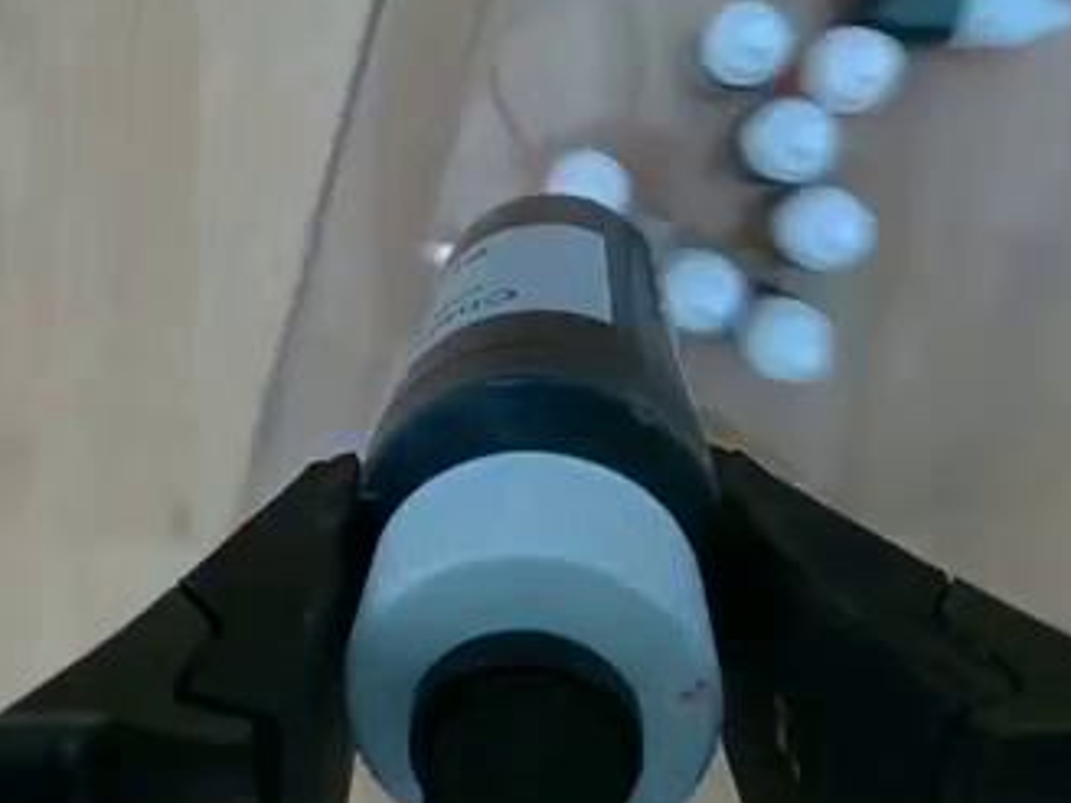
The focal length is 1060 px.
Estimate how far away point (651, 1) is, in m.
0.256
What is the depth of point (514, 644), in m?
0.073
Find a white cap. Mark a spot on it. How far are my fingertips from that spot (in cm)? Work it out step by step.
Where the fingertips would meet: at (514, 483), depth ≈ 11.0 cm
White cap: at (746, 44), depth ≈ 22.3 cm
Ahead = object depth - fingertip depth = 22.3 - 11.0 = 11.3 cm
Right of the fingertips ≈ 6.0 cm
Down from the fingertips ≈ -7.3 cm
Straight-line distance = sqrt(ahead^2 + right^2 + down^2) = sqrt(11.3^2 + 6.0^2 + (-7.3)^2) = 14.7 cm
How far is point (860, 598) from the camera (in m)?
0.071
